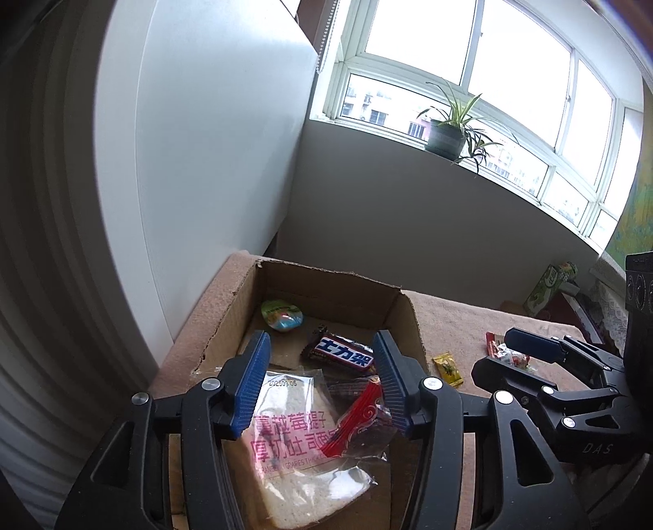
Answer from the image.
Input: How far from the camera would you say the potted plant is?
Output: approximately 66.4 centimeters
Input: Teleop here, how wide is the green-and-blue jelly cup so I can set the jaws?
Output: approximately 4.7 centimeters
Input: Which object, the chocolate bar or the bagged bread slice, has more distance to the camera?
Output: the chocolate bar
Input: Measure the straight-line distance from the open cardboard box near (326, 277) to the potted plant near (447, 140).
Output: approximately 71.1 centimeters
